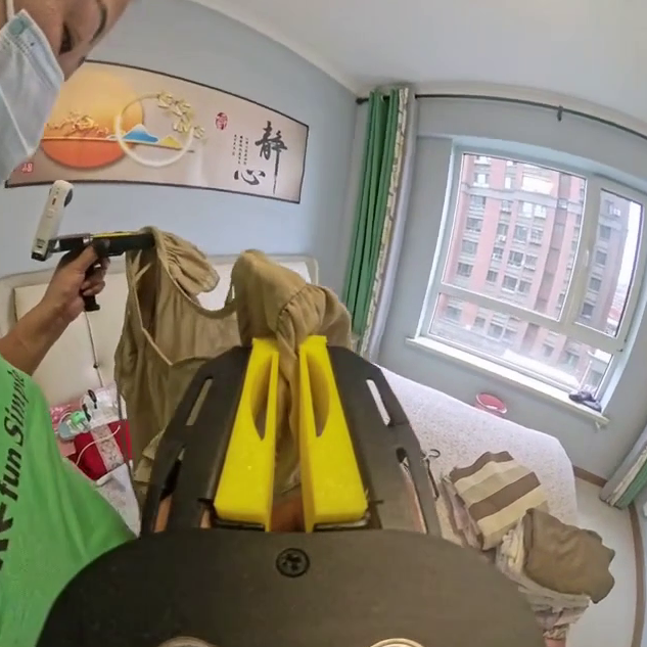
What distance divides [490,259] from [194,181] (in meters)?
2.443

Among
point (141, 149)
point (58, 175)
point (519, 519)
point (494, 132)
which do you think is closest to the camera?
point (519, 519)

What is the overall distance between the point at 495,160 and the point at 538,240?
0.822 m

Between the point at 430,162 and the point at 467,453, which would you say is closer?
the point at 467,453

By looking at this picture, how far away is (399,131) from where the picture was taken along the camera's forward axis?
240.0 cm

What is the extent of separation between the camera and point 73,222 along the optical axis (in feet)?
3.886

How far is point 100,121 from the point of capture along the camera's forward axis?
1096 mm

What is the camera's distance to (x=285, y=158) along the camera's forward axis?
7.147 feet

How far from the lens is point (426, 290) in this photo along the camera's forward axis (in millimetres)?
2545

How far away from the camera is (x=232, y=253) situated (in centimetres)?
203.5

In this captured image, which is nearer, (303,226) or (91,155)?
(91,155)

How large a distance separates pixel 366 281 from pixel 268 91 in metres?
1.869

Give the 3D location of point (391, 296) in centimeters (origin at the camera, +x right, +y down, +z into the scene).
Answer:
(66.5, -26.1, 275.7)

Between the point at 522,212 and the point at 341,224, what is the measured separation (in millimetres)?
1733

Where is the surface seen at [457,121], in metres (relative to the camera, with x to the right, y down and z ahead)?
(1.272, -1.867, 2.164)

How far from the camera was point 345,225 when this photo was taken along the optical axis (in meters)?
2.866

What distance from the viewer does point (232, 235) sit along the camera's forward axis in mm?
2010

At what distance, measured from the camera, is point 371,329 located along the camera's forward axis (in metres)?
2.629

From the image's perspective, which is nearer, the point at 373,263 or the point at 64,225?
the point at 64,225

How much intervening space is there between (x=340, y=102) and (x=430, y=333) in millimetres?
2489

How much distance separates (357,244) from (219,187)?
4.555 feet

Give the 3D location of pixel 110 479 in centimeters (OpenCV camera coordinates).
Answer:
(-88.7, 65.3, 88.1)

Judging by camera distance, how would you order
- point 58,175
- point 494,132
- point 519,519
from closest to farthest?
point 519,519 → point 58,175 → point 494,132
